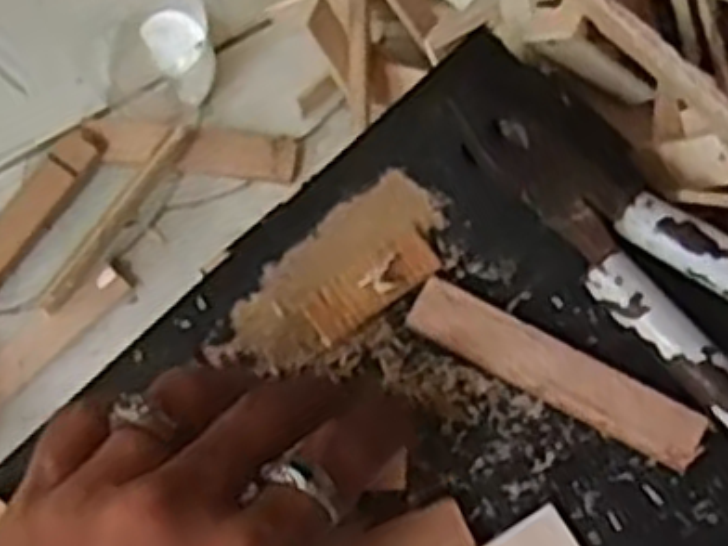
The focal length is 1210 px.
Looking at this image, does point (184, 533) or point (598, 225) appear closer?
point (184, 533)

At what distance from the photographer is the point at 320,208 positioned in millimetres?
406

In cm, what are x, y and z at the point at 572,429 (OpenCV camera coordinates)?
(6.6, 5.0, 38.1)

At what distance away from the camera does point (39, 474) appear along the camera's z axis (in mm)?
318

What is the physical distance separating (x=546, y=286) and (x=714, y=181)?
0.068 meters

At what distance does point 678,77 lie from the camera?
39.3 cm

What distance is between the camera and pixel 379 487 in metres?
0.373

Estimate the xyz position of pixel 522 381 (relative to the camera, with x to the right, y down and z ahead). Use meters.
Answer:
(0.050, 0.035, 0.382)

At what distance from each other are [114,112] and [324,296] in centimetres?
20.1

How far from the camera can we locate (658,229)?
38.4 cm

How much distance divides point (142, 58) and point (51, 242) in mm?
93

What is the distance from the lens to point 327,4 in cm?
51.5

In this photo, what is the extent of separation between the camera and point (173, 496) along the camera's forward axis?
29.1cm

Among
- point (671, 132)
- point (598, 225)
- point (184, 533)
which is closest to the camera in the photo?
point (184, 533)

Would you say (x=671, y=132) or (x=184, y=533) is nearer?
(x=184, y=533)

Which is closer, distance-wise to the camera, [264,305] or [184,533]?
[184,533]

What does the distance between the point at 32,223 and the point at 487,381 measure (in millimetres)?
248

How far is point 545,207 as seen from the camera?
392 mm

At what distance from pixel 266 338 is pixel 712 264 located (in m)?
0.144

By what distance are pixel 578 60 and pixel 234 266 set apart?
5.47 inches

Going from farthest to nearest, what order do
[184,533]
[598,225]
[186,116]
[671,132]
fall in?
[186,116], [671,132], [598,225], [184,533]

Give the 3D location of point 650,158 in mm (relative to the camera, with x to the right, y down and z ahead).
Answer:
(101, -40, 428)

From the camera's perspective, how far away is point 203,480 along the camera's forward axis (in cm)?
29.8
